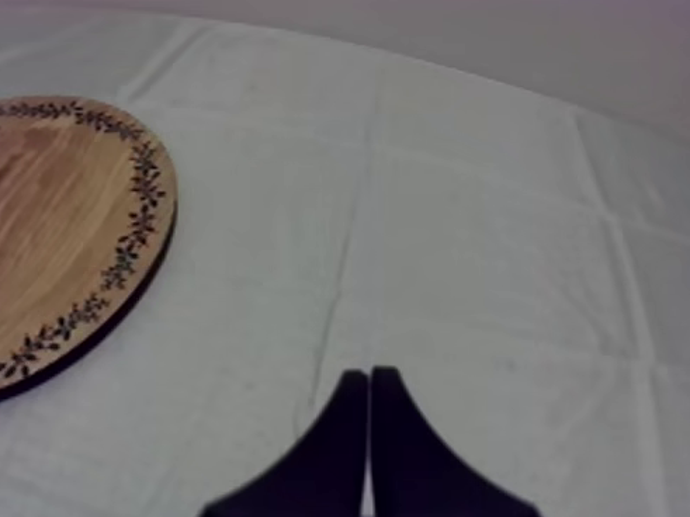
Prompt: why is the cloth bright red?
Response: It isn't red, it's a pale whitish grey.

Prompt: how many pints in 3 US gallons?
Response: There are 24 US pints in 3 US gallons.

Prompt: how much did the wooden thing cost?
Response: Can't tell from a photo.

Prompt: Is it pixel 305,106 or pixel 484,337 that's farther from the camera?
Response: pixel 305,106

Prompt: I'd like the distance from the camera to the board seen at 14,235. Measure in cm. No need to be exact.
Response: 33cm

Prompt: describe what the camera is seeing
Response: A round wooden board with a dark leafy border sits partly in view at the left on a creased pale cloth, with dark gripper fingers at the bottom.

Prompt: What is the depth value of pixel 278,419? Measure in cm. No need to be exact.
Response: 28cm

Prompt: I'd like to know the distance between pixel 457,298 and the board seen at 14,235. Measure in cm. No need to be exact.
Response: 31cm

